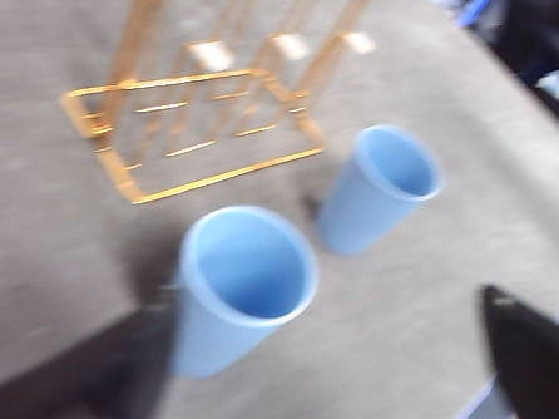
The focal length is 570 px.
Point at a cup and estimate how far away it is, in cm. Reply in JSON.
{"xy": [245, 276], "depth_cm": 40.4}
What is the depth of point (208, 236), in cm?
36.6
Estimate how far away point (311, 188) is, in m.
0.573
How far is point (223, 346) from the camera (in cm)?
35.0
